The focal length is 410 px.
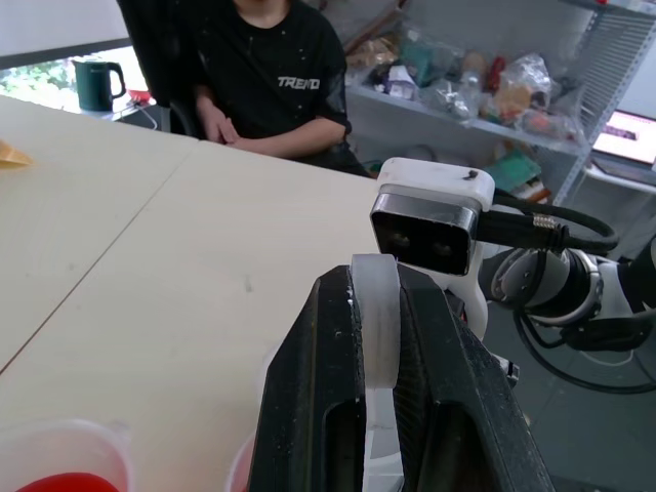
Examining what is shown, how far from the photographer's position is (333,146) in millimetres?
1085

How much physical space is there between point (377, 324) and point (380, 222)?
82 millimetres

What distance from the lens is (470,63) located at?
1.449m

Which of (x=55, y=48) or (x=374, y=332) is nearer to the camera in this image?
(x=374, y=332)

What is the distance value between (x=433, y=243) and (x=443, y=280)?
0.120 feet

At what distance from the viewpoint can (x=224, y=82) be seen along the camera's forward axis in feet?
3.174

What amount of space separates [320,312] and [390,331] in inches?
0.62

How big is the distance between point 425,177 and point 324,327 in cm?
9.9

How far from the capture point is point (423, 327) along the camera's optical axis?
0.071m

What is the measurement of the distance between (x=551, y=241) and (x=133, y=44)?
3.363 feet

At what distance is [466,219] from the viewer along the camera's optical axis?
0.141m

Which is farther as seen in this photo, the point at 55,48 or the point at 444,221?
the point at 55,48

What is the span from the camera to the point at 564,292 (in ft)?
0.941

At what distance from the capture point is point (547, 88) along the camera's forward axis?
1410mm

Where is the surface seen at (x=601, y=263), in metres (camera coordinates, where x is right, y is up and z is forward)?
(0.215, -0.012, 0.312)

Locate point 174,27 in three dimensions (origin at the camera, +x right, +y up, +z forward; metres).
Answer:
(-0.353, 0.520, 0.936)

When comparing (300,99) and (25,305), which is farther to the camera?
(300,99)

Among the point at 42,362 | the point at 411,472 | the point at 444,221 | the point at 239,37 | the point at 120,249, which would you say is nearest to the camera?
the point at 411,472

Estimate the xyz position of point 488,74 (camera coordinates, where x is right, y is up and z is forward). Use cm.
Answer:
(59.3, 64.1, 146.5)

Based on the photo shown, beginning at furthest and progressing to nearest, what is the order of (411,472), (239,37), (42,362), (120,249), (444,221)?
(239,37) > (120,249) > (42,362) > (444,221) > (411,472)

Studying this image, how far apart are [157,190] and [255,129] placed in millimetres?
544

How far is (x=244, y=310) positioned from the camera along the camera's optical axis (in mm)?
377

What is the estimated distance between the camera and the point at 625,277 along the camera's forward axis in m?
0.306
